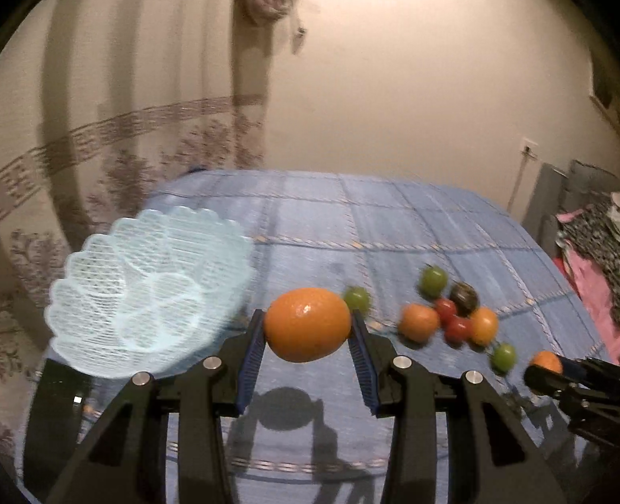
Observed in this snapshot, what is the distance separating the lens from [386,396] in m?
0.064

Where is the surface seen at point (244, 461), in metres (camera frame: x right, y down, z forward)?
(-0.044, 0.143, 0.118)

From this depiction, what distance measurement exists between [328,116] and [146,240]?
3.303 ft

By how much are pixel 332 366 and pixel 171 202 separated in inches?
14.66

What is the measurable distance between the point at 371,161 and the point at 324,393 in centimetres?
112.5

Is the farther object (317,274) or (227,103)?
(227,103)

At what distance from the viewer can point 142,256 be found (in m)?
0.247

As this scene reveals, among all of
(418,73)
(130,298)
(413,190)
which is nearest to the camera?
(130,298)

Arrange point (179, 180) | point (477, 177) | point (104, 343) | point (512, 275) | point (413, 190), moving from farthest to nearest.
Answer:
point (477, 177) > point (413, 190) > point (179, 180) > point (512, 275) > point (104, 343)

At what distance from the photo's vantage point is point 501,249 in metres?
0.333

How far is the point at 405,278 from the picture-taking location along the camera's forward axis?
28.2 centimetres

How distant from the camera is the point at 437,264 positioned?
30.6 centimetres

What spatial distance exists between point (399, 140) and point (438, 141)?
0.686ft

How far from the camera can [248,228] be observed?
334 mm

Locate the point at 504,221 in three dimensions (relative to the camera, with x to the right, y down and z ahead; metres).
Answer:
(0.433, -0.070, 0.418)

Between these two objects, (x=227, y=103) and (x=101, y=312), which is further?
(x=227, y=103)

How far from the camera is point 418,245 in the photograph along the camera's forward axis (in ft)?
1.102

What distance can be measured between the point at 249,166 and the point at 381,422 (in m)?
1.157

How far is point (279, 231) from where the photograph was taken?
332mm

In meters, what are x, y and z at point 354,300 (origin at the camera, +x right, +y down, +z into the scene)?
(0.041, 0.044, 0.222)

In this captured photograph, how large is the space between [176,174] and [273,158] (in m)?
0.648

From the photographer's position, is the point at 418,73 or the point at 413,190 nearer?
the point at 413,190

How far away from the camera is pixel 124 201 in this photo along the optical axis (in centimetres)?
37.9
